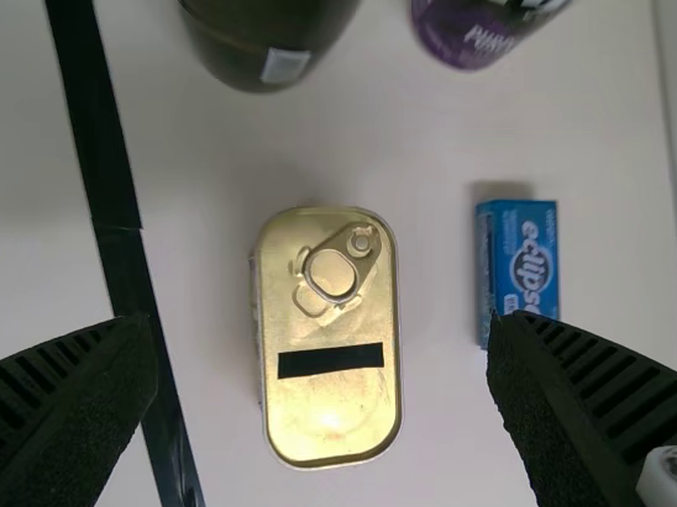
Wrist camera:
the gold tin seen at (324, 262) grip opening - 5.4 cm
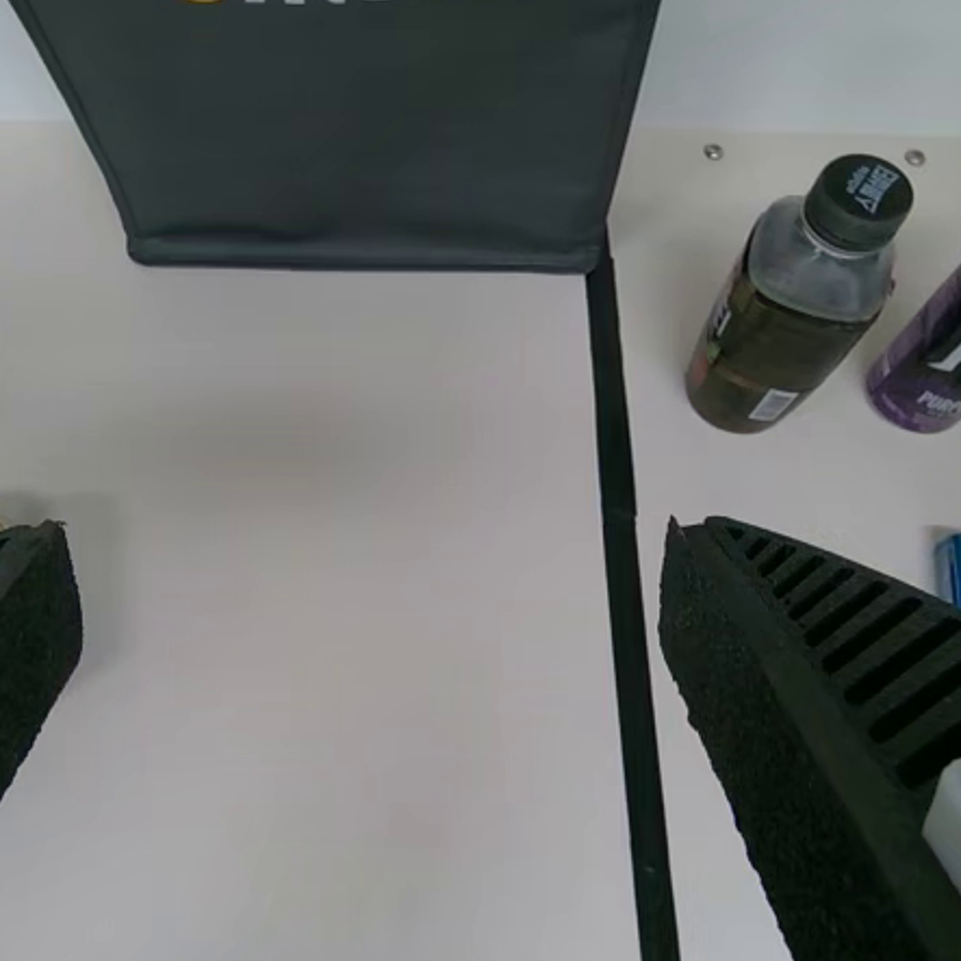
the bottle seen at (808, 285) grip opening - 6.5 cm
